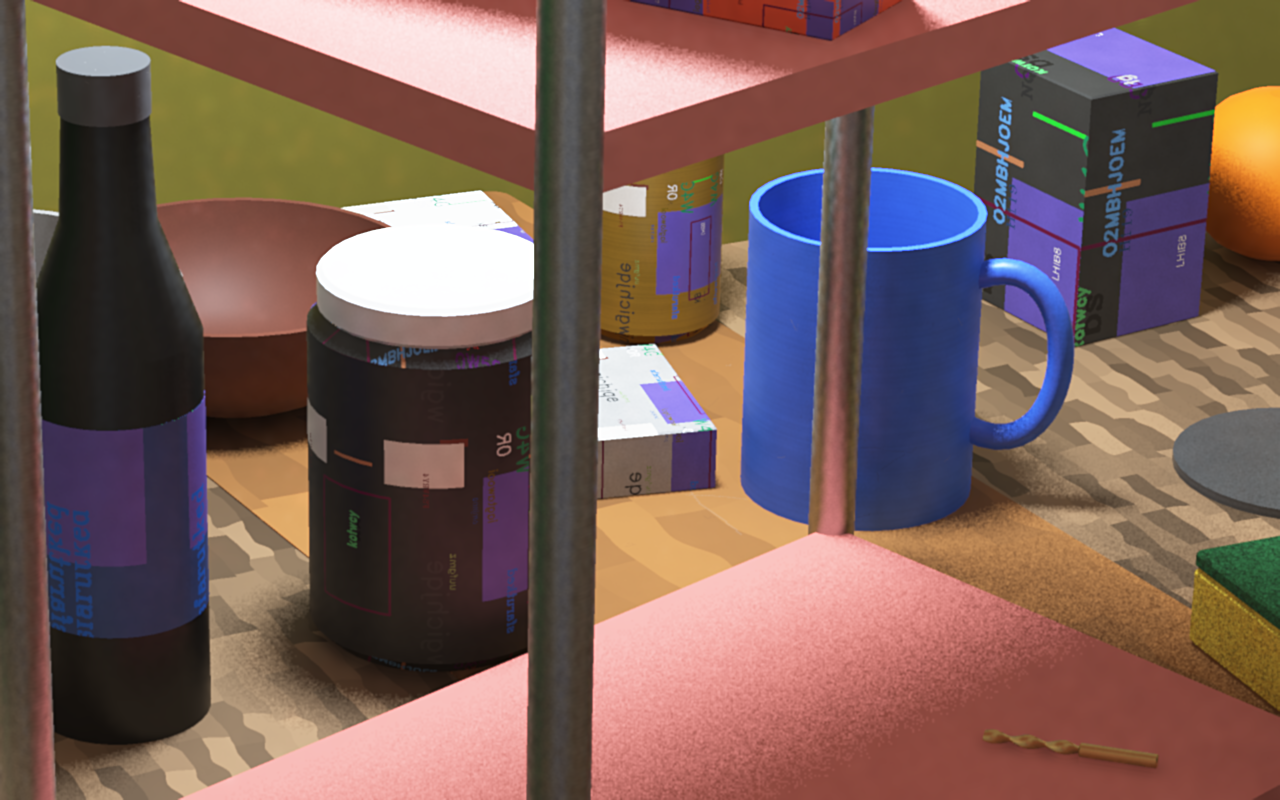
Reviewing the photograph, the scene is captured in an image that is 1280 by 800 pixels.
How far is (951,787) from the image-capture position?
1.316m

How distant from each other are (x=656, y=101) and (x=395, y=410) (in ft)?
1.222

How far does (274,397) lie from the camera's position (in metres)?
1.585

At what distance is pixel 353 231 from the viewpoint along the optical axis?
1.682 metres

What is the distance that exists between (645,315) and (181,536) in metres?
0.381

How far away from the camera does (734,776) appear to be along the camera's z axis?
1.320 metres

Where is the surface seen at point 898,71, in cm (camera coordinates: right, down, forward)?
(6.8, -8.7, 107.3)

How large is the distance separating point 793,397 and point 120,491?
0.299 metres

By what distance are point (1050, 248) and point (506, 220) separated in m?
0.234

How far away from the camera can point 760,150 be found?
2171mm

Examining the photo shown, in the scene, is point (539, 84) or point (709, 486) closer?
point (539, 84)

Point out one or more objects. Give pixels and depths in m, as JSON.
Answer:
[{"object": "jar", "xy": [421, 446], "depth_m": 1.378}, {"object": "mug", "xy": [899, 348], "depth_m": 1.504}]

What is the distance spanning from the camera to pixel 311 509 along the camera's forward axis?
4.664 feet

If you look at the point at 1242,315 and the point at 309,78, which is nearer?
the point at 309,78

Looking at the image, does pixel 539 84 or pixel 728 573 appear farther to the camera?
pixel 728 573

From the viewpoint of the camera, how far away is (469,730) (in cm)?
134.5

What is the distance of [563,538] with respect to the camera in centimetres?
102.4

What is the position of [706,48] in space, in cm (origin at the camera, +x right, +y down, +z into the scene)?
(1.7, -9.2, 106.0)
